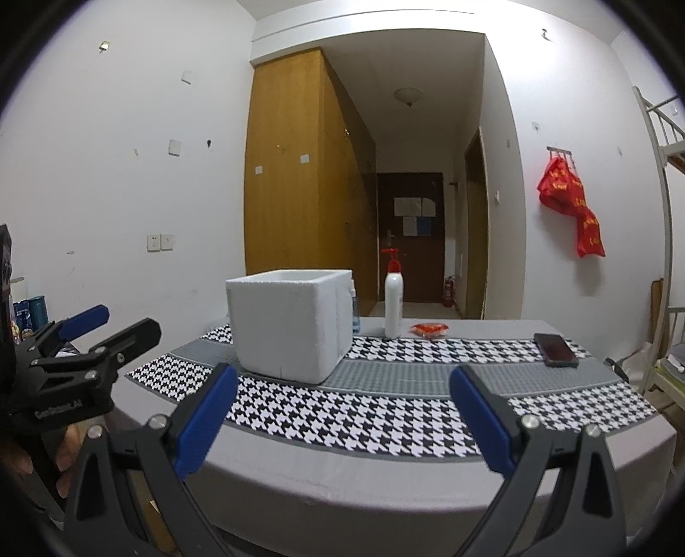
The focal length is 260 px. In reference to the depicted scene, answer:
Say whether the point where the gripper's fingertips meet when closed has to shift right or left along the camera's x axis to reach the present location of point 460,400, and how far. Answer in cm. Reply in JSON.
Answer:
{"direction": "right", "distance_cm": 4.8}

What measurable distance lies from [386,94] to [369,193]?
4.653ft

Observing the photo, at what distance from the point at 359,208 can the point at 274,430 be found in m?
2.751

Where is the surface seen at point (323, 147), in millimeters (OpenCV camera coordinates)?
(-134, -1001, 1628)

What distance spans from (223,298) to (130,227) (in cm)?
82.1

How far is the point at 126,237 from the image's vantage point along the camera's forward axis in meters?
0.877

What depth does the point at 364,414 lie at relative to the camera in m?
0.315

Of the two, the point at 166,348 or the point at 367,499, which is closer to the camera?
the point at 367,499

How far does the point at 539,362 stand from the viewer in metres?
0.388

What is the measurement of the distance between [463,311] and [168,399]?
3270mm

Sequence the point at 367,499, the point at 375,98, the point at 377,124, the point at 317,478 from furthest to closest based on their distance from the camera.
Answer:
1. the point at 377,124
2. the point at 375,98
3. the point at 317,478
4. the point at 367,499

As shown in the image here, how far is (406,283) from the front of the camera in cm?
407.8

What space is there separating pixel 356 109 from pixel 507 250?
236.1 cm

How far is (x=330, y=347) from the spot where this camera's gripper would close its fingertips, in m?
0.291

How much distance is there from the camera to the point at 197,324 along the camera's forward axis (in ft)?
4.503

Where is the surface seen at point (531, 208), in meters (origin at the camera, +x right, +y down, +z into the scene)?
(1.076, -0.473, 1.163)

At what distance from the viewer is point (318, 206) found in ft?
5.334

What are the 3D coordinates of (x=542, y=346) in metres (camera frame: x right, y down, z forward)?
(0.420, 0.117, 0.427)

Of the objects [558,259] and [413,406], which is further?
[558,259]

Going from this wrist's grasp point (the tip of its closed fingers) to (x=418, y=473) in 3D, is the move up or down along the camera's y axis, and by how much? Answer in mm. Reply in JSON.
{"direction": "down", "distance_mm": 143}

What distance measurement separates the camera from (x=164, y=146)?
38.59 inches

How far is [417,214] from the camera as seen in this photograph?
383.9cm

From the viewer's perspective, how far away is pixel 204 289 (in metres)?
1.426

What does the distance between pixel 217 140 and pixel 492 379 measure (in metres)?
1.851

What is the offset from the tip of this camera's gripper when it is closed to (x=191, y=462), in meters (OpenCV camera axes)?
(-0.051, 0.020, -0.067)

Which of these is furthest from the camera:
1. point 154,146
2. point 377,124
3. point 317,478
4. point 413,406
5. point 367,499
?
point 377,124

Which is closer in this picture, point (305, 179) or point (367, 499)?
point (367, 499)
